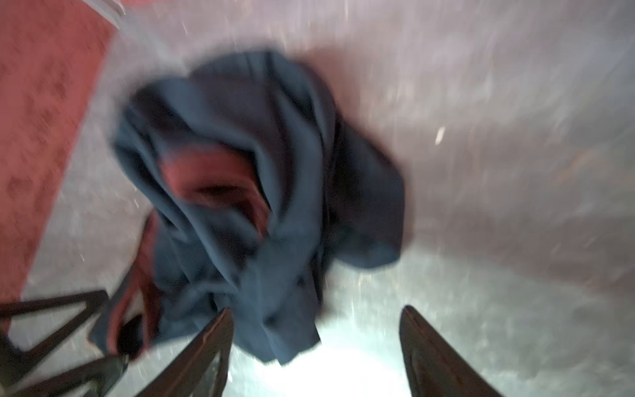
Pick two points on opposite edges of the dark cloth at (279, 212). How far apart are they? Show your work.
True size: about 19.6 cm
Edge pixels: (147, 196), (402, 228)
Size in pixels = sqrt((402 - 147)^2 + (228 - 196)^2) = 257 px
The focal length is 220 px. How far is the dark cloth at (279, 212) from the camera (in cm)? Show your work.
Distance from the camera = focal length * true size / size in pixels = 220 * 19.6 / 257 = 16.8 cm
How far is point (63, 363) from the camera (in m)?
0.337
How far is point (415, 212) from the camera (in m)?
0.198
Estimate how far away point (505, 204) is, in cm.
17.5
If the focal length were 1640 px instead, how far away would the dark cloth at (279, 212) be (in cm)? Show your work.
Distance from the camera = focal length * true size / size in pixels = 1640 * 19.6 / 257 = 125.1 cm
